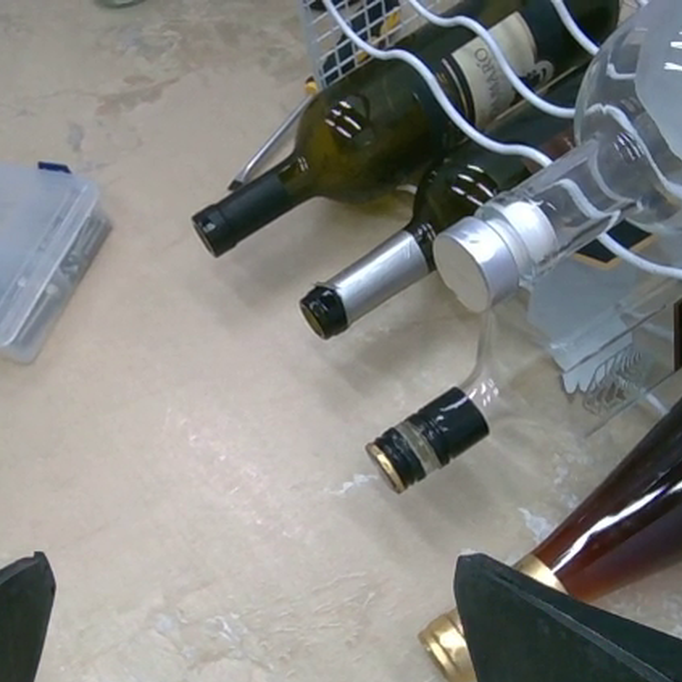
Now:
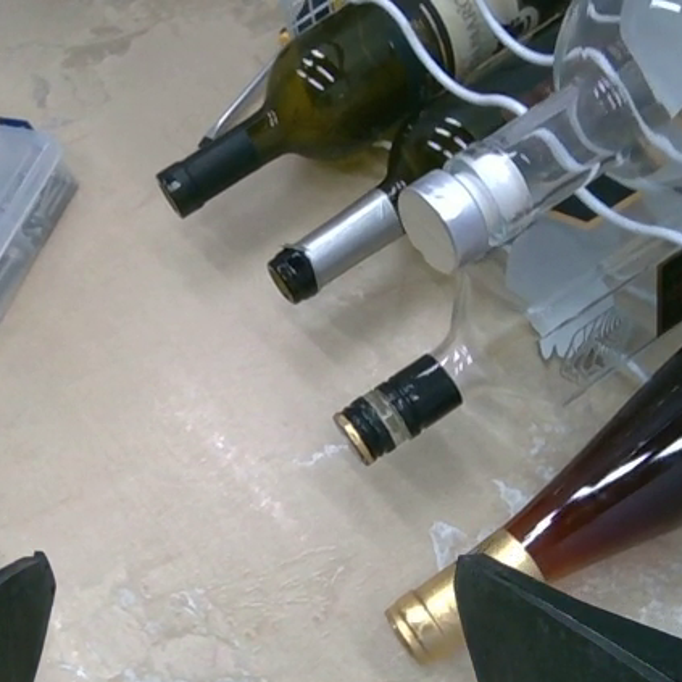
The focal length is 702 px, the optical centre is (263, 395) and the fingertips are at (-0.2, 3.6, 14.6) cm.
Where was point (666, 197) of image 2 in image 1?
[681, 240]
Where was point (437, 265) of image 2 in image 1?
[470, 304]
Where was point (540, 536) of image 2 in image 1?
[568, 561]
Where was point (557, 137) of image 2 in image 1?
[578, 186]
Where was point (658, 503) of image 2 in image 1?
[680, 530]
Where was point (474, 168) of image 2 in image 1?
[505, 215]
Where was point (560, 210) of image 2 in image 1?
[581, 252]
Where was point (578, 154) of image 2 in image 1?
[598, 201]
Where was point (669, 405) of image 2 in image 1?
out of view
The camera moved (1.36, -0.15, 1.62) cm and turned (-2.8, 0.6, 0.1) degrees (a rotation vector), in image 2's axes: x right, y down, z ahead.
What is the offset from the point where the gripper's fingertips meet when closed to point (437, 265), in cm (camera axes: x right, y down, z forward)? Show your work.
In image 1: (470, 304)
Lens distortion: small
With the camera's turn undone = (470, 304) rotated by (2.8, -0.6, -0.1) degrees = (463, 269)
Shift in x = 463 - 437 = 26 px
Pixels from centre = 463 - 263 = 200 px
Depth = (focal length · move right - pixels from centre · move ahead) / shift = (702 · 1.36 - 200 · 1.62) / 26 = (954.72 - 324) / 26 = 630.72 / 26 = 24.3 cm
Right of the camera = (x - centre x) · depth / focal length = (437 - 263) · 24.3 / 702 = 6.0 cm
Down from the camera = (y - centre y) · depth / focal length = (265 - 395) · 24.3 / 702 = -4.5 cm
From the fingertips = (right, down, depth) - fingertips = (6.0, -4.5, 24.3) - (-0.2, 3.6, 14.6) = (6.2, -8.1, 9.7) cm
Would closing now pinch that exact spot? no
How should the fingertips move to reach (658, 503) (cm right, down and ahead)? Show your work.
In image 1: (680, 530)
Lens distortion: small, but the parallax is too slight for a reliable depth
Depth ≈ 27.4 cm
Right of the camera ≈ 15.6 cm
Down from the camera ≈ 4.3 cm
From the fingertips = (right, down, depth) - fingertips = (15.6, 4.3, 27.4) - (-0.2, 3.6, 14.6) = (15.8, 0.7, 12.8) cm
Would closing now pinch that exact spot? no
